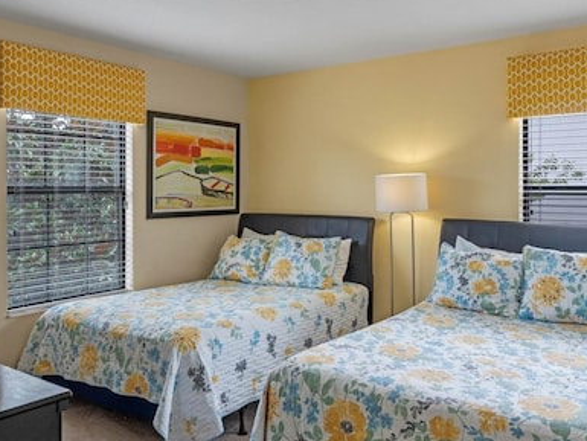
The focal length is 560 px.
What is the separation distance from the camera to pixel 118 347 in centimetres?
325

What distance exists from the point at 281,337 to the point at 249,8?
2.00m

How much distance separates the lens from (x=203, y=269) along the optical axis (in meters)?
4.90

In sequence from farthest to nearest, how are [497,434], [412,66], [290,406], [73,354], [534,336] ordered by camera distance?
[412,66]
[73,354]
[534,336]
[290,406]
[497,434]

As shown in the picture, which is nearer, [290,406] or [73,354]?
[290,406]

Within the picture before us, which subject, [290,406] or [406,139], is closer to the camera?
[290,406]

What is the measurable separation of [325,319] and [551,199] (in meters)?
1.74

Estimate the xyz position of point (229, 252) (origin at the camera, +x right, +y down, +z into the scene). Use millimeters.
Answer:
(-523, 259, 4699)

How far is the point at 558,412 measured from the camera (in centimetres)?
189

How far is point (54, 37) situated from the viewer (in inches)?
148

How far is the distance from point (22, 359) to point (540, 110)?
3.70 meters

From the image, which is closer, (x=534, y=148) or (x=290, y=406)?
(x=290, y=406)

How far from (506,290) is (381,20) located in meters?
1.80

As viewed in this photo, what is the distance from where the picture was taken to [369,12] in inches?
128

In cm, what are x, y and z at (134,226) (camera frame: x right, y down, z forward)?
(-119, 4, 432)

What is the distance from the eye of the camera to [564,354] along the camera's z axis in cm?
252

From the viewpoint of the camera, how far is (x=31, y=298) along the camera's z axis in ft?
12.6

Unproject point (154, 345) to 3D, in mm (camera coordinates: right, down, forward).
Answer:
(-738, 665, 3090)

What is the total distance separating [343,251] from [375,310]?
1.84 feet

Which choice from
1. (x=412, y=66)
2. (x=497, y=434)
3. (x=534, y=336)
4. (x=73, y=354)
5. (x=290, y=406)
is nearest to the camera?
(x=497, y=434)

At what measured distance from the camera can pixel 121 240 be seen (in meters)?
4.32

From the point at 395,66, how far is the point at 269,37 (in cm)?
109

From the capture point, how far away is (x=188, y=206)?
4.71 metres
